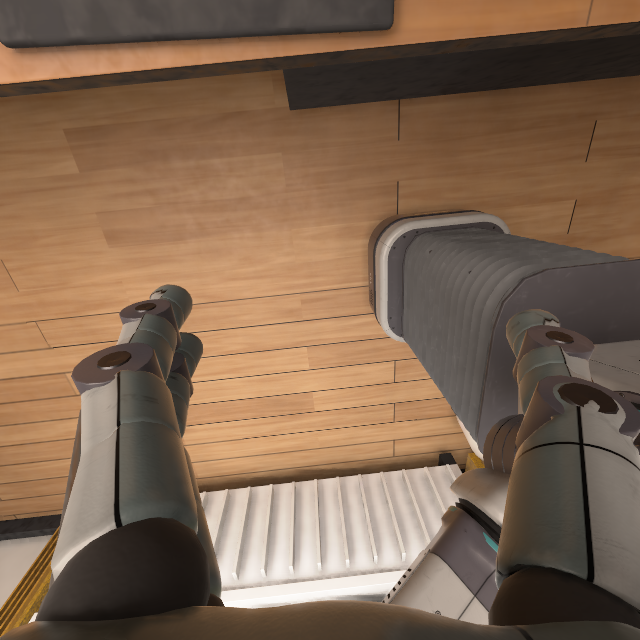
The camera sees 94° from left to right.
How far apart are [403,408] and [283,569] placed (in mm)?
946

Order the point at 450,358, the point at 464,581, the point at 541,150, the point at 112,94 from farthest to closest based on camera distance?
the point at 541,150 → the point at 112,94 → the point at 450,358 → the point at 464,581

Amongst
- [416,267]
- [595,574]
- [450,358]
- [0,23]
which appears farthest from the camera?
[416,267]

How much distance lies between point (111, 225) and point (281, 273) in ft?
2.290

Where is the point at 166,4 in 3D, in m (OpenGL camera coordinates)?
(-0.195, 0.401, -0.375)

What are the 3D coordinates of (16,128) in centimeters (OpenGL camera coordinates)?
(-106.4, 67.1, -103.6)

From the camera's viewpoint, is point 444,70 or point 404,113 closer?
point 444,70

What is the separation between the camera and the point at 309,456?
70.09 inches

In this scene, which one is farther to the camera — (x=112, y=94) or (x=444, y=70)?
(x=112, y=94)

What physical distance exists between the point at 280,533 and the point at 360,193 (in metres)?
1.616

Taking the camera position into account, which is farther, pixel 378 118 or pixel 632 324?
pixel 378 118

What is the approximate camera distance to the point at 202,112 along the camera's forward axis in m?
1.045

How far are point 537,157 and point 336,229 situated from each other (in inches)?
32.77

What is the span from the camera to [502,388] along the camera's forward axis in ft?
1.954

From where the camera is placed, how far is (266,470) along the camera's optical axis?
181.0cm

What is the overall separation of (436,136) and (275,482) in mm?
2004

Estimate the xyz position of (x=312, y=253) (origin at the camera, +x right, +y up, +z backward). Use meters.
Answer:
(-0.032, 0.287, -1.273)

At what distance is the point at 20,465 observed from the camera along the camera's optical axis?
1687 millimetres

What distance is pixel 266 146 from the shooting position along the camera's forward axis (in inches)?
43.24

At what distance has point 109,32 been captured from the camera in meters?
0.384

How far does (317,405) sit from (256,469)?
1.992ft

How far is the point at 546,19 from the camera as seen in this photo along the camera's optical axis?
0.415 m

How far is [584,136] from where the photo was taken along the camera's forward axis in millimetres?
1141
